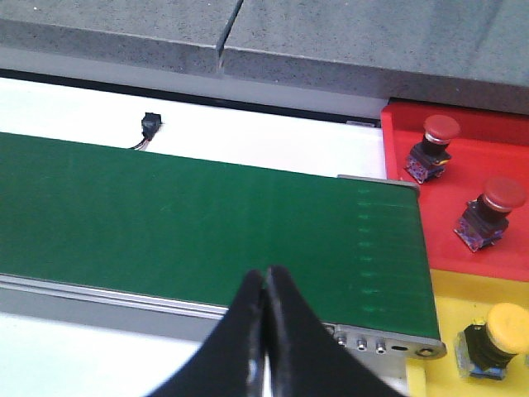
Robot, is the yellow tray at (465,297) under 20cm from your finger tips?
no
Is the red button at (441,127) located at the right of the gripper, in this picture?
yes
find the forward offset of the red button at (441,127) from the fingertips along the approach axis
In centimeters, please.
33.9cm
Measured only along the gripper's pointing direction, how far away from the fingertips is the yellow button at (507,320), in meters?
0.149m
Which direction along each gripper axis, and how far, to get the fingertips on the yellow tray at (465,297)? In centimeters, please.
right by 18.8cm, down by 16.1cm, forward by 23.1cm
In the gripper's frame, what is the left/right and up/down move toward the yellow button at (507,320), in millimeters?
right by 174mm, down by 123mm
